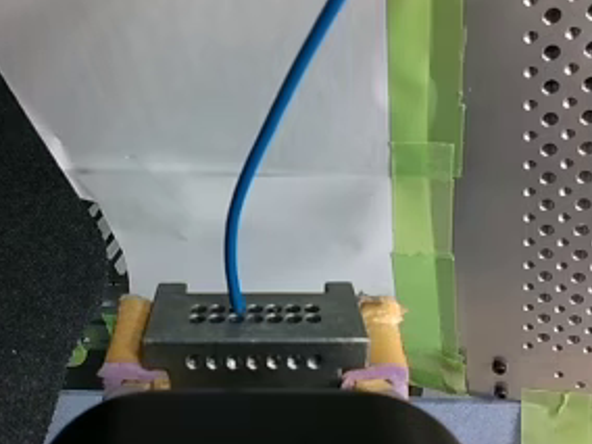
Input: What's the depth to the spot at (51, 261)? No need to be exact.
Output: ~0.53 m
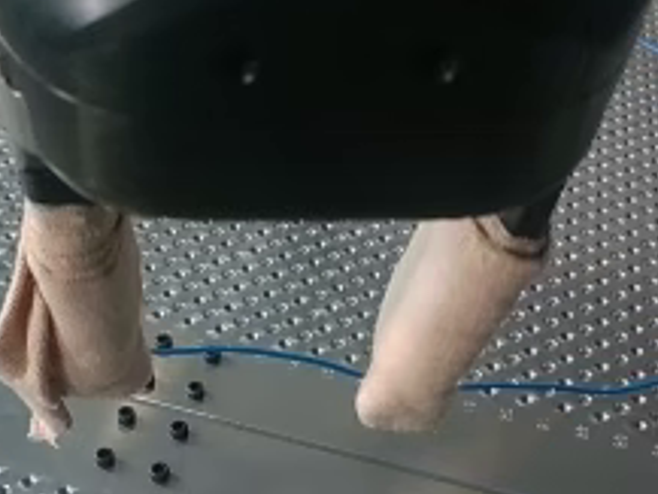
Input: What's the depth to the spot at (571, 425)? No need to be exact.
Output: ~0.52 m
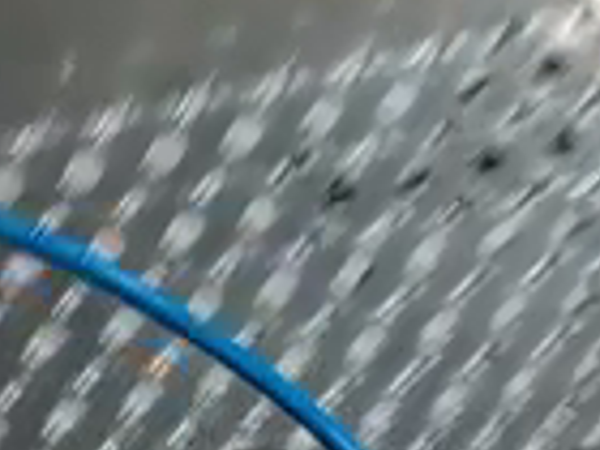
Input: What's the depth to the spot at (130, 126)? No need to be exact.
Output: ~0.33 m
